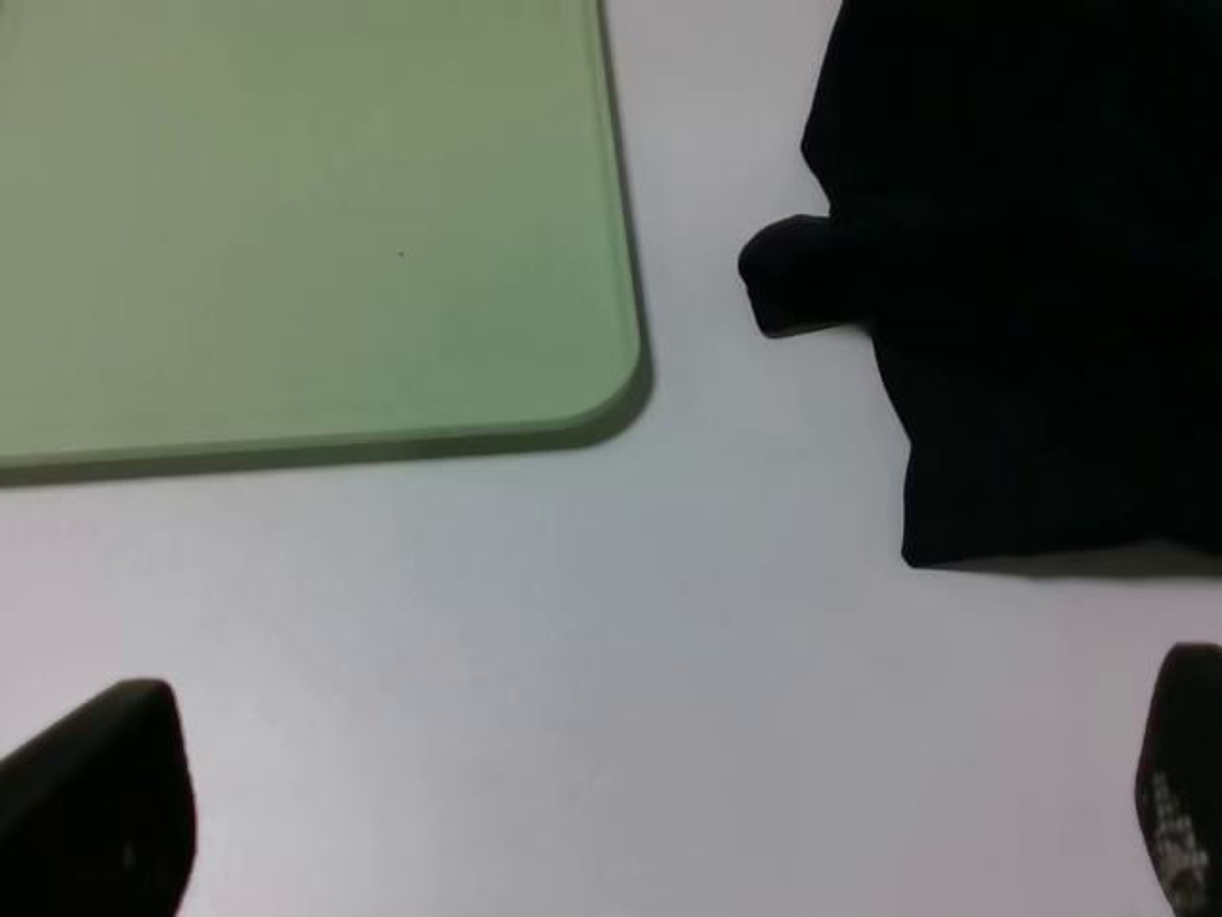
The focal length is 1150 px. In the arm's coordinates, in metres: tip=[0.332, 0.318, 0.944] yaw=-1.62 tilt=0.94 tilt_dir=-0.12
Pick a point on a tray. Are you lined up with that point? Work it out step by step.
Tray: pixel (289, 213)
Going straight down, the gripper lands: below the picture
Offset right in the picture ≈ -0.104 m
Offset up in the picture ≈ 0.271 m
Picture right, in the arm's axes = (cos(yaw), sin(yaw)) = (cos(-1.62), sin(-1.62)) = (-0.049, -0.999)
Picture up, in the arm's axes = (-sin(yaw), cos(yaw)) = (0.999, -0.049)
Move = offset right * picture right + offset up * picture up = -0.104 * (-0.049, -0.999) + 0.271 * (0.999, -0.049) = (0.276, 0.091) m
Target = tip + move = (0.332, 0.318) + (0.276, 0.091) = (0.608, 0.409) m
Length of the move = sqrt(0.276^2 + 0.091^2) = 0.291 m
Lined up (within 0.02 m)? 0.291 >= 0.02, so no
